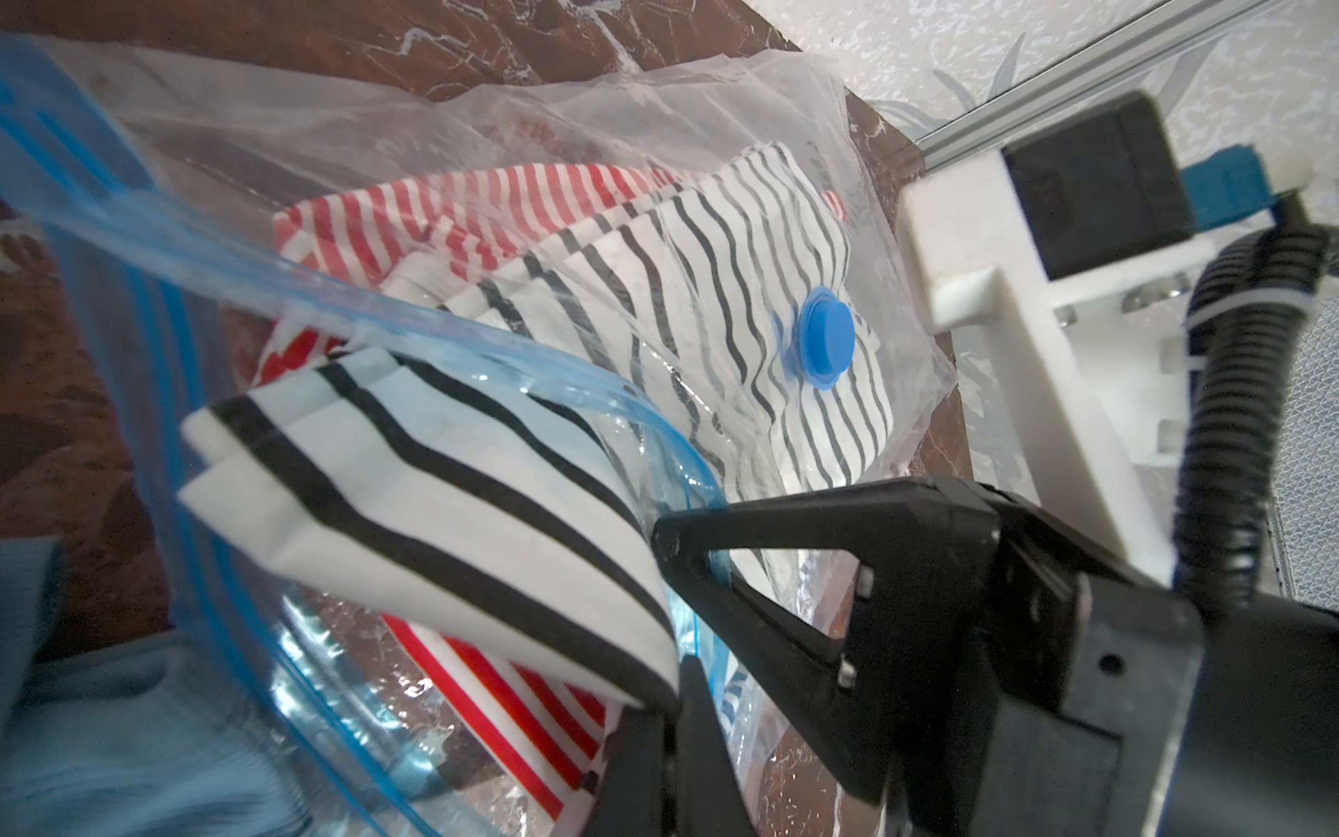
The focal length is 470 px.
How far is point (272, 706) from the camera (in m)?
0.122
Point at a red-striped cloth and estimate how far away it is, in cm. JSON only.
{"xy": [472, 210], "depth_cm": 17.1}
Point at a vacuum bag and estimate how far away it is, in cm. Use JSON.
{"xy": [580, 95], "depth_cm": 22.4}
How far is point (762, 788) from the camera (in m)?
0.246
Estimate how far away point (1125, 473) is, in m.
0.088
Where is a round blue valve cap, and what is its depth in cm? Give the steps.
Location: (821, 347)
Edges: (821, 286), (831, 388)
Size in the image = sqrt((831 - 821)^2 + (388 - 286)^2) = 102 px
Physical size ≈ 5.9 cm
Distance = focal length * physical size / size in the image = 470 * 5.9 / 102 = 27.2 cm
